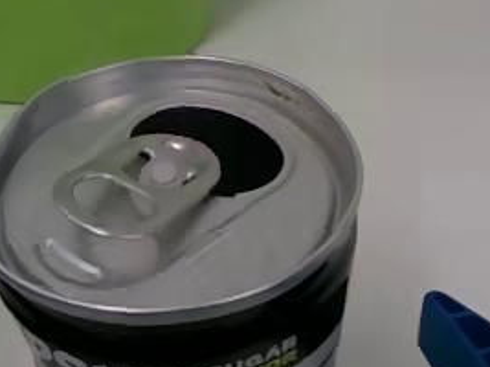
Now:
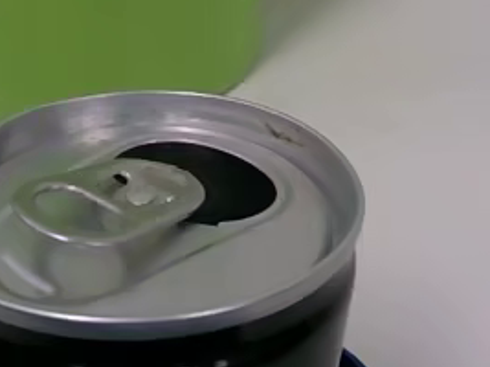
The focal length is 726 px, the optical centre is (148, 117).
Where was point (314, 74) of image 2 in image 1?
[259, 44]
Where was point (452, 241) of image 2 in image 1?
[375, 191]
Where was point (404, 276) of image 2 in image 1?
hidden
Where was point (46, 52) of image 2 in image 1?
[5, 24]
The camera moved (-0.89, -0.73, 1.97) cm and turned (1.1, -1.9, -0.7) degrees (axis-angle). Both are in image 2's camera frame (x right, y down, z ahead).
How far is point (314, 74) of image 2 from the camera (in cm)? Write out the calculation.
Match in image 1: (259, 44)
Lens distortion: small
With the camera's turn undone = (259, 44) rotated by (-1.1, 1.9, 0.7) degrees = (284, 59)
Disparity in x = 284 - 314 = -30 px
Pixels from centre = 284 - 148 = 136 px
Depth = (focal length * move right - pixels from centre * move ahead) / disparity = (726 * (-0.89) - 136 * 1.97) / (-30) = (-646.14 - 267.92) / (-30) = -914.06 / (-30) = 30.5 cm
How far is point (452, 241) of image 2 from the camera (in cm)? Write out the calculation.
Match in image 1: (375, 191)
Lens distortion: small
With the camera's turn undone = (375, 191) rotated by (-1.1, 1.9, 0.7) degrees = (401, 209)
Disparity in x = 401 - 452 = -51 px
Pixels from centre = 401 - 148 = 253 px
Depth = (focal length * move right - pixels from centre * move ahead) / disparity = (726 * (-0.89) - 253 * 1.97) / (-51) = (-646.14 - 498.41) / (-51) = -1144.55 / (-51) = 22.4 cm
